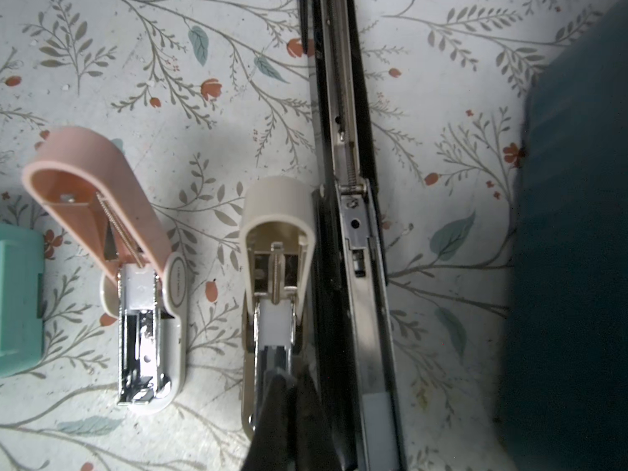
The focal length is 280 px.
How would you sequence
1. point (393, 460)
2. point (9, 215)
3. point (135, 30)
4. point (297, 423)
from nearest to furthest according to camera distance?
point (297, 423) < point (393, 460) < point (9, 215) < point (135, 30)

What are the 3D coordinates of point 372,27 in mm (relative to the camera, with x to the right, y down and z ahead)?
(34, -115, 167)

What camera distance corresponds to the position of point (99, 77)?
14.2 centimetres

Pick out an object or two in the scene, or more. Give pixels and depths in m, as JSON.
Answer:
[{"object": "teal tray", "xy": [609, 247], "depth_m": 0.096}]

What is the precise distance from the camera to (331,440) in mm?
68

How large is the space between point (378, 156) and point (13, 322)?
0.596 ft

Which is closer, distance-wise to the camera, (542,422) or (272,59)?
(542,422)

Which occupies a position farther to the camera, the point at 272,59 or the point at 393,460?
the point at 272,59

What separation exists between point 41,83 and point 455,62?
23.2 cm

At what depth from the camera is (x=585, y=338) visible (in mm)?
98

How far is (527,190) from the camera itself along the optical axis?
0.15m

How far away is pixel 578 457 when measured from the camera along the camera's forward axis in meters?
0.10

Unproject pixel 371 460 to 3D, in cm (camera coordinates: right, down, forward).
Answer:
(2.0, 7.5, 10.2)

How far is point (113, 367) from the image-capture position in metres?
0.12

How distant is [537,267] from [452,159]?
6.6 cm

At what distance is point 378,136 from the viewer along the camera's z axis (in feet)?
0.52

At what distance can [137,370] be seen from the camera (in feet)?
0.36

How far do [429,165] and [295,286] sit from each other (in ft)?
0.34
